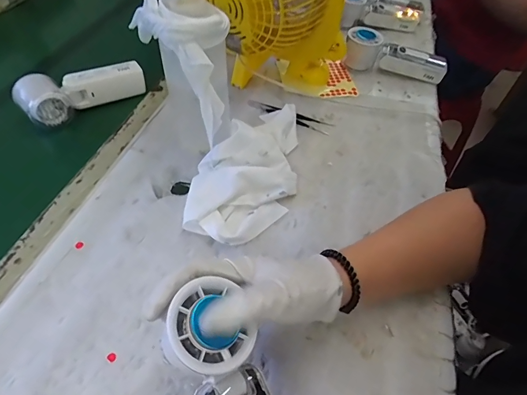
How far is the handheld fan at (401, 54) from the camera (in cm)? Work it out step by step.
Edges: (346, 45), (446, 63)
Physical size across the line of sight ~ 16.7 cm
Size in the image = sqrt((446 - 346)**2 + (63 - 45)**2) = 102 px
Focal length ~ 350 px
Depth = focal length * physical size / size in the image = 350 * 16.7 / 102 = 57.3 cm
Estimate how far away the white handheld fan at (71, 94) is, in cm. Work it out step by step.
Edges: (12, 100), (145, 83)
Physical size across the line of sight ~ 19.1 cm
Size in the image = sqrt((145 - 12)**2 + (100 - 83)**2) = 134 px
Depth = focal length * physical size / size in the image = 350 * 19.1 / 134 = 49.9 cm
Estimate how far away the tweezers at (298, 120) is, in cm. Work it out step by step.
Edges: (249, 100), (330, 125)
Physical size across the line of sight ~ 12.1 cm
Size in the image = sqrt((330 - 249)**2 + (125 - 100)**2) = 85 px
Depth = focal length * physical size / size in the image = 350 * 12.1 / 85 = 49.8 cm
